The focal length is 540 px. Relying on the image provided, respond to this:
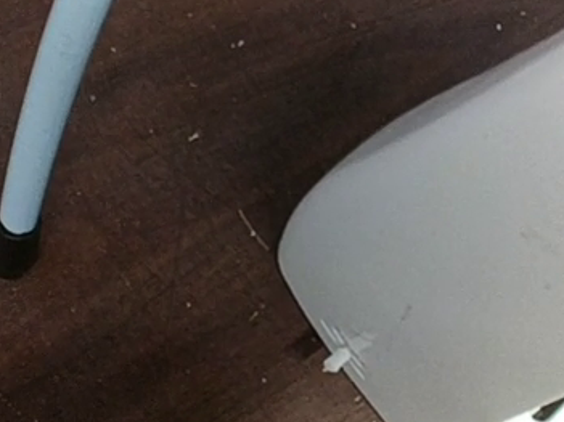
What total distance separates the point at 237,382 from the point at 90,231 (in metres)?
0.07

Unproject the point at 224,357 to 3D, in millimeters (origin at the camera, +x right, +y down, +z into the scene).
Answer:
(-20, 50, 181)

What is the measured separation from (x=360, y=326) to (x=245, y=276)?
54 mm

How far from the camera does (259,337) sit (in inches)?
7.25

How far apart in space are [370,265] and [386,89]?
0.12 m

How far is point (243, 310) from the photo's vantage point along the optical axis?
187mm

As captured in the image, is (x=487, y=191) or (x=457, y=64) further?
(x=457, y=64)

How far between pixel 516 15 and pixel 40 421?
283mm

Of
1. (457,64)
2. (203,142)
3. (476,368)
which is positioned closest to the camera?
(476,368)

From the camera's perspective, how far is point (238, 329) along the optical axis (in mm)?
185

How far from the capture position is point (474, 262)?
97 millimetres

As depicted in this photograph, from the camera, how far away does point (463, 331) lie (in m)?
0.11

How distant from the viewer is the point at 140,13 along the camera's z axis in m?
0.23

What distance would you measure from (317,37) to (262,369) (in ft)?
0.46

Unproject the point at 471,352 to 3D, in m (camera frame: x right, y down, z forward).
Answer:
(0.041, 0.032, 0.111)

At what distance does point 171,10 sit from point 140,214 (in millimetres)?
95

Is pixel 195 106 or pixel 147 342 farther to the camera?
pixel 195 106

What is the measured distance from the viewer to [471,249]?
0.314 ft

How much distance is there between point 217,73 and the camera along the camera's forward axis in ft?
0.72

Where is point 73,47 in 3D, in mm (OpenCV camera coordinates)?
(-50, -38, 119)

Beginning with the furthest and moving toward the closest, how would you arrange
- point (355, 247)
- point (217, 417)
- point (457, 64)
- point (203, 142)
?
point (457, 64) → point (203, 142) → point (217, 417) → point (355, 247)

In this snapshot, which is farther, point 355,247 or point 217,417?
point 217,417

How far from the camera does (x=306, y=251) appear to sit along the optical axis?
0.530 ft
